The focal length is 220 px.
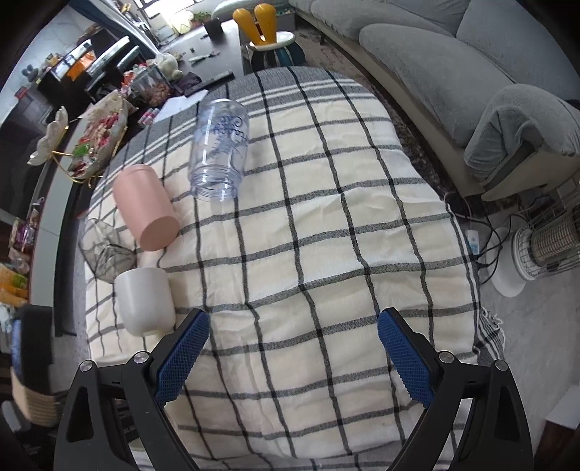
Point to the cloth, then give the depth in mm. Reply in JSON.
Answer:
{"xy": [326, 253], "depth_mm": 221}

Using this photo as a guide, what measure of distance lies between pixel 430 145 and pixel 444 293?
2.125 feet

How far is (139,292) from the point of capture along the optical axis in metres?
0.187

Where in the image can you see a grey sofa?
[435, 54]

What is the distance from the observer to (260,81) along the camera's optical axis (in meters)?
0.316

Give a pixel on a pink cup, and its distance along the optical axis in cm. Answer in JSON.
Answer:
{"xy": [144, 206], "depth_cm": 21.3}

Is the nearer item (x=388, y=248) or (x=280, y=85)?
(x=388, y=248)

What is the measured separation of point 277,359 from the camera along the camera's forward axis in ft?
0.657

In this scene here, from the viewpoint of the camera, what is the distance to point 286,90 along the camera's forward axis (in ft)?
0.970

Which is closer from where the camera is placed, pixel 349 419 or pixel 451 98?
pixel 349 419

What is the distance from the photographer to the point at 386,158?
0.775 ft

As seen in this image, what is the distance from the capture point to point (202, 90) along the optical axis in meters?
0.491

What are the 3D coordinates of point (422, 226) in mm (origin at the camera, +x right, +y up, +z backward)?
(137, 24, -208)

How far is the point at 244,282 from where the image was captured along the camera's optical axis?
22.8cm

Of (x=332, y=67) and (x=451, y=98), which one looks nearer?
(x=451, y=98)

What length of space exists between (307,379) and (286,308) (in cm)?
7.4

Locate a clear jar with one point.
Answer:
(221,144)

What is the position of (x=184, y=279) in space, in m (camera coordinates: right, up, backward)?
(-0.128, -0.036, -0.240)

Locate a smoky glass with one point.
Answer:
(105, 253)

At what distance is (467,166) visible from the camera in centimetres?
41.0

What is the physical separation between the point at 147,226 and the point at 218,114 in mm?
151

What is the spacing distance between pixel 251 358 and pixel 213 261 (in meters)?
0.114

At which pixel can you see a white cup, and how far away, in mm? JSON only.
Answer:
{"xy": [144, 300], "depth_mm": 187}
